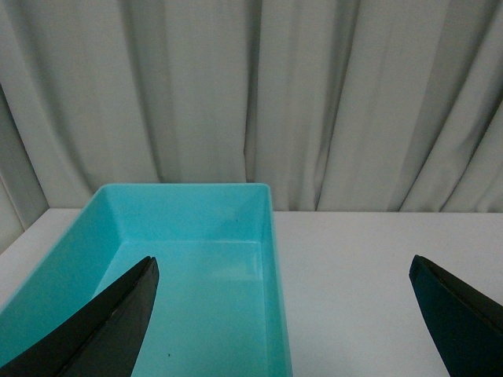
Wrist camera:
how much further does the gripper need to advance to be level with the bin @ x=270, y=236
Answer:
21.2 cm.
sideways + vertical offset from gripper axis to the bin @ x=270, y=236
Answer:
Right by 1.4 cm, down by 15.6 cm.
